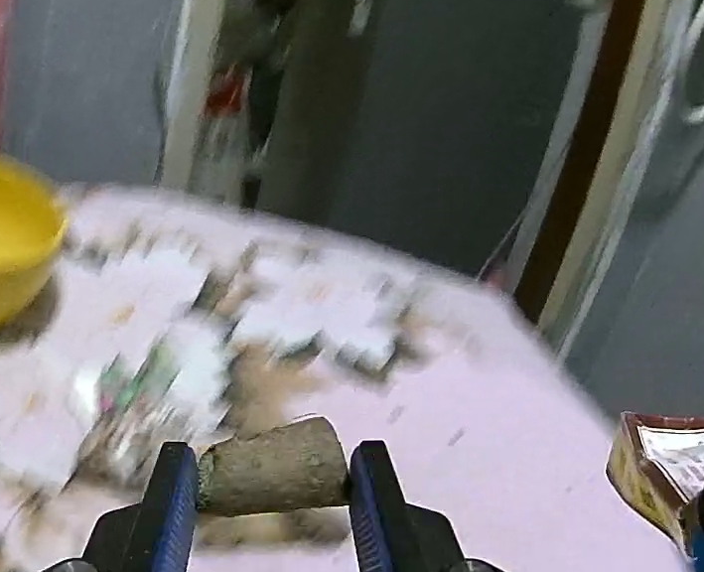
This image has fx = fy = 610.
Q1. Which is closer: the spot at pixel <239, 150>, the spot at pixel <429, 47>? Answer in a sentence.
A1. The closer one is the spot at pixel <429, 47>.

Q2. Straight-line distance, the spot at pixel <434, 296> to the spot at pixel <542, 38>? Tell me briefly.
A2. About 99.9 centimetres.

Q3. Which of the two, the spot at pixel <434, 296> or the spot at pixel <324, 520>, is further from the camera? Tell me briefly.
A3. The spot at pixel <434, 296>, I'd say.

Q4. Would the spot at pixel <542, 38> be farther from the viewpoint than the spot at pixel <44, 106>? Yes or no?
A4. yes

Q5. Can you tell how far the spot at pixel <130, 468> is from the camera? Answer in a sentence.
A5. I'd estimate 23.5 centimetres.

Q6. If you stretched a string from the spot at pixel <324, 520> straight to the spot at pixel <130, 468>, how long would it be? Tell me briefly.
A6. Best guess: 8.4 centimetres.

